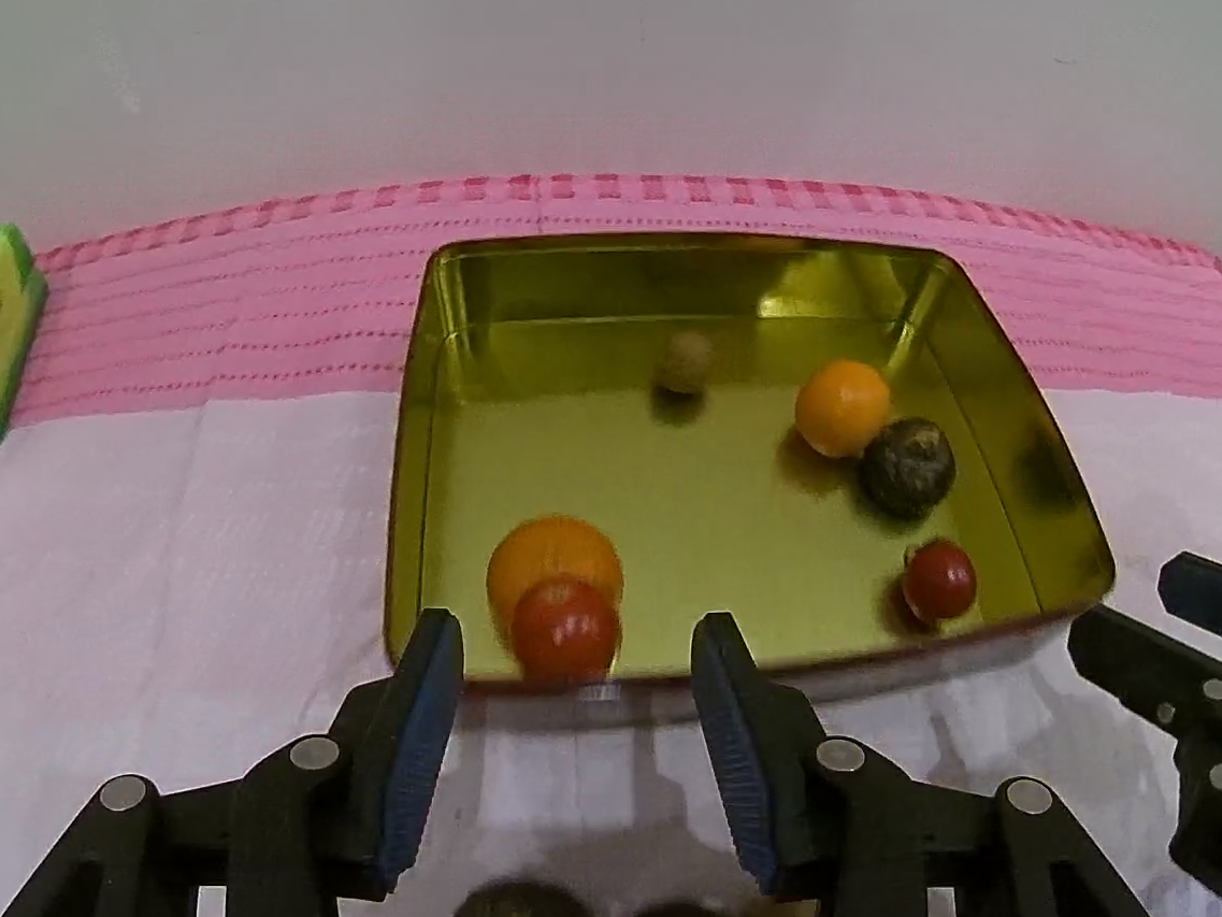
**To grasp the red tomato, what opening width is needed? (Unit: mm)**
approx. 28 mm

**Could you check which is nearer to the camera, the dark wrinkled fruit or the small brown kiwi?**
the dark wrinkled fruit

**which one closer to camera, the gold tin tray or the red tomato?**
the red tomato

